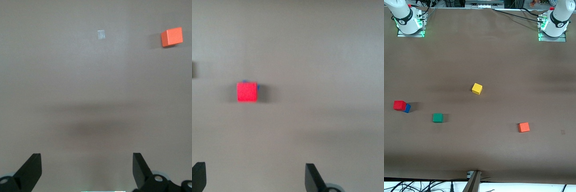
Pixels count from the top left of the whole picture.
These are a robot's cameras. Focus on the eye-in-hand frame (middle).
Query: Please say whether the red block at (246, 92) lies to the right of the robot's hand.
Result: No
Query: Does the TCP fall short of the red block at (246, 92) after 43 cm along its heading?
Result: No
